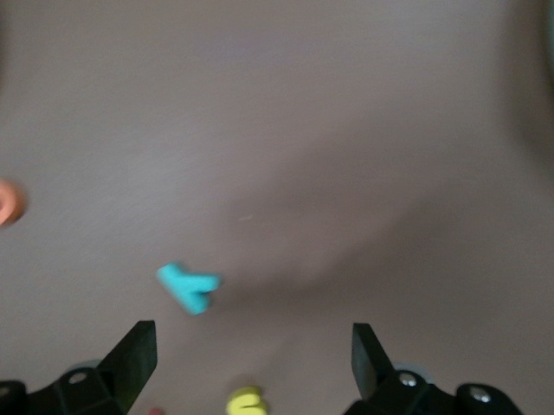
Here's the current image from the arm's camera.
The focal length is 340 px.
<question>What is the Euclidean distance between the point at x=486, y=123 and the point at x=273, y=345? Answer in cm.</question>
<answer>18.7</answer>
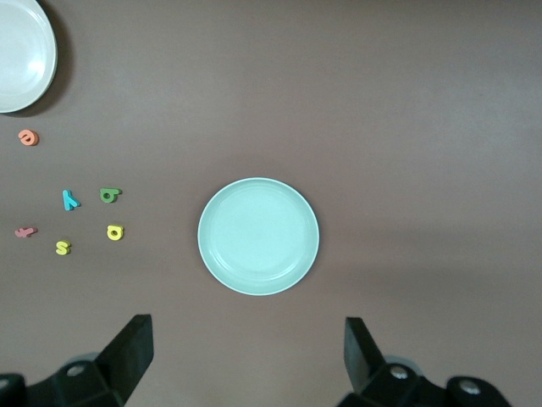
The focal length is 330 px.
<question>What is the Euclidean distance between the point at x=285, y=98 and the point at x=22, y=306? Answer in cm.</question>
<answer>60.8</answer>
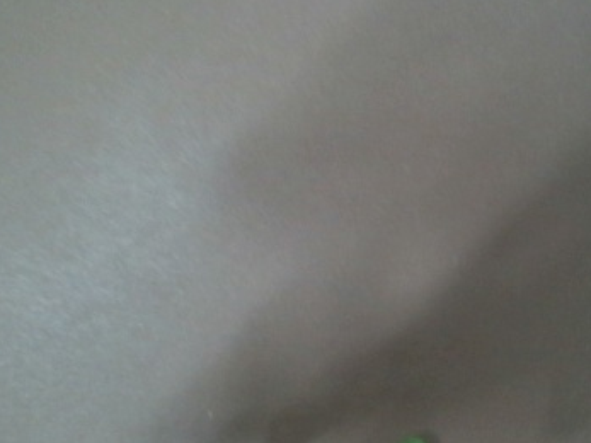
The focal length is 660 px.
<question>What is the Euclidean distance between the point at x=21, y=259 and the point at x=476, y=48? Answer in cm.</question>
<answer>13.4</answer>
